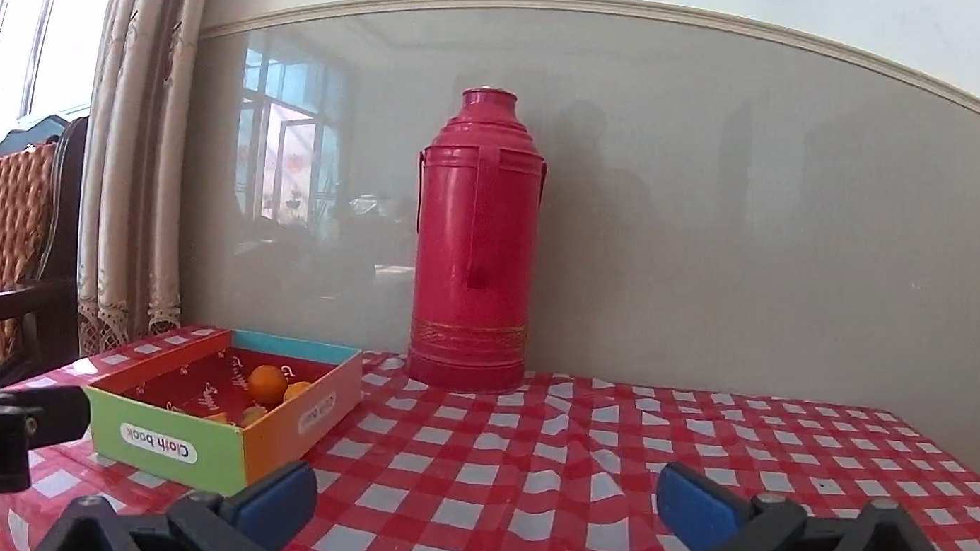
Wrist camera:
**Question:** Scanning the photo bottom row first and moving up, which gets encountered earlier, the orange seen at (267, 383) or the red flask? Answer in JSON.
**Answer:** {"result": "the orange"}

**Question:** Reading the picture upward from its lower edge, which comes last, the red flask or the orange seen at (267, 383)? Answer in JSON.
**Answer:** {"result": "the red flask"}

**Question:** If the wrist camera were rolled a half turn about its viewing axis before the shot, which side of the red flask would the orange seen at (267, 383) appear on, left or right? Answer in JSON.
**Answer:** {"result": "right"}

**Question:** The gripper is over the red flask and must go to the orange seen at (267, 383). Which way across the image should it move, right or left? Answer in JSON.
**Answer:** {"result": "left"}

